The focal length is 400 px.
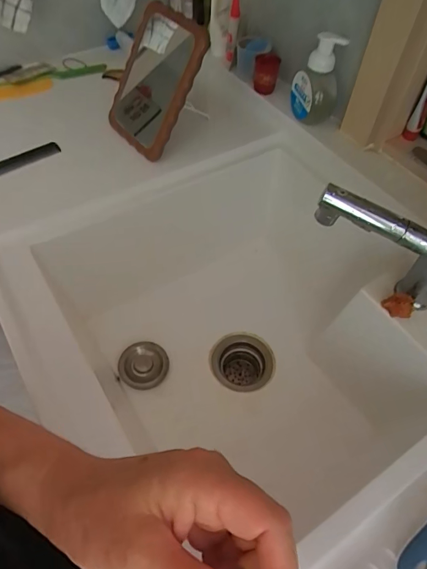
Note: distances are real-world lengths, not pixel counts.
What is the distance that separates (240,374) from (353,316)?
258 mm

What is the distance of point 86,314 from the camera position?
2.413ft

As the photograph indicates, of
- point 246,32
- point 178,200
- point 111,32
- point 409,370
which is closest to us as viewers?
point 409,370

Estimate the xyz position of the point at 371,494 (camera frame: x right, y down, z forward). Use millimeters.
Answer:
(161, 213, 407)

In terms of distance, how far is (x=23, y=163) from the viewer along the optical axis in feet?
2.169

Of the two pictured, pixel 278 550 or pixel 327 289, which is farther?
pixel 327 289

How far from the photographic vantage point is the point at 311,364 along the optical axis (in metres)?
0.694

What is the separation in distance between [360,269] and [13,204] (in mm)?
612

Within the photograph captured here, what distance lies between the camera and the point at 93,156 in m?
0.752

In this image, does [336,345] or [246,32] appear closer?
[336,345]

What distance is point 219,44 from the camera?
0.817 metres

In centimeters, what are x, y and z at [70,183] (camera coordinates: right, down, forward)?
(-23.1, -16.3, 64.7)

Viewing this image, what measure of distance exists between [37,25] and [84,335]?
61.1 cm

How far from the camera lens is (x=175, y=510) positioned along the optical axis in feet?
0.584

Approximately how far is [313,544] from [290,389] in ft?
1.092

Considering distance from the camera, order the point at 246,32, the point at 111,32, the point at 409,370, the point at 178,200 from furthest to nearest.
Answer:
the point at 111,32
the point at 246,32
the point at 178,200
the point at 409,370

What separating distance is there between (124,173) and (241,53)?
0.347m

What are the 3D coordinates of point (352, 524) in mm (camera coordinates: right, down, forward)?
(137, 236, 393)

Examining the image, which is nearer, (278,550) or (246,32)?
(278,550)

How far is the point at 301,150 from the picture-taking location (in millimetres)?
709

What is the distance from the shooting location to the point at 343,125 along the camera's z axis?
26.89 inches

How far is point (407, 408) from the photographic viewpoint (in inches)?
25.07

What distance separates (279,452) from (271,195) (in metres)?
0.447
